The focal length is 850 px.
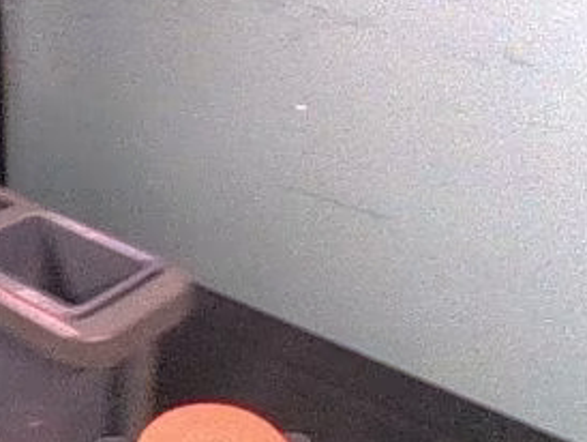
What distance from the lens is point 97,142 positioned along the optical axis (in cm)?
101.1

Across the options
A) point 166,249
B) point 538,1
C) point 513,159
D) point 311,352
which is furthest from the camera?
point 166,249

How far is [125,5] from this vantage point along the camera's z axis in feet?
3.02

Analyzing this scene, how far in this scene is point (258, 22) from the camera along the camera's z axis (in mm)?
858

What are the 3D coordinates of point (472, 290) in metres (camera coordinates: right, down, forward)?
(0.168, 0.065, 0.864)

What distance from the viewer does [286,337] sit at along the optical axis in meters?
0.57

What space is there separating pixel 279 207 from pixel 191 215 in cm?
11.8

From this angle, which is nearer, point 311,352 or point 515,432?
point 515,432

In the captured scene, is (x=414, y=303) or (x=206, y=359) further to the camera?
(x=414, y=303)

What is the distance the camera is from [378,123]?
0.84 m

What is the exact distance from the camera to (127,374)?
30.7cm

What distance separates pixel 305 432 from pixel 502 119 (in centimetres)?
40.1

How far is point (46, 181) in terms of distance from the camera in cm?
107.6

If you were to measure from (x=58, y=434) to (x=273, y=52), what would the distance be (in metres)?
0.62

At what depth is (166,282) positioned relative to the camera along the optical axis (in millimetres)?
308

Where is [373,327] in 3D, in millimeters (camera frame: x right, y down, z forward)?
(81, 110, 929)

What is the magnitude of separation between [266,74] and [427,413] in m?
0.45

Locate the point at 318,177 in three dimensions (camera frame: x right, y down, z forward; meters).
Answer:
(0.023, -0.047, 0.893)

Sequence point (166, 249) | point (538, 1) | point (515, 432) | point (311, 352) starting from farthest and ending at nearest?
point (166, 249)
point (538, 1)
point (311, 352)
point (515, 432)

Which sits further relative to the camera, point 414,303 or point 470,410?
point 414,303

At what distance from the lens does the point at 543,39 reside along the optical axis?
0.75 meters

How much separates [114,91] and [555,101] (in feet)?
1.58

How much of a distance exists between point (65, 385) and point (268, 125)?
0.63m
